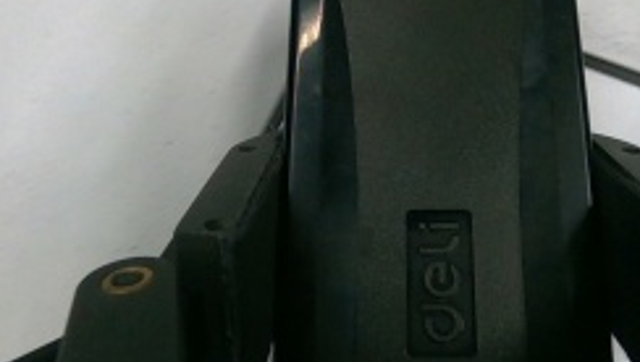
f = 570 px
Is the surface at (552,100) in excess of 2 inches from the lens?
Yes.
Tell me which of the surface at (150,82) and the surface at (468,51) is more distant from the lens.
The surface at (150,82).
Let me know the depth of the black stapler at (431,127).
3.3 inches.
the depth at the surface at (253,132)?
5.3 inches.
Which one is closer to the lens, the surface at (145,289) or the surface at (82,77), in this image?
The surface at (145,289).
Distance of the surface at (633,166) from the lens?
3.0 inches.
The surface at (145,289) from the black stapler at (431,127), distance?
1.7 inches.
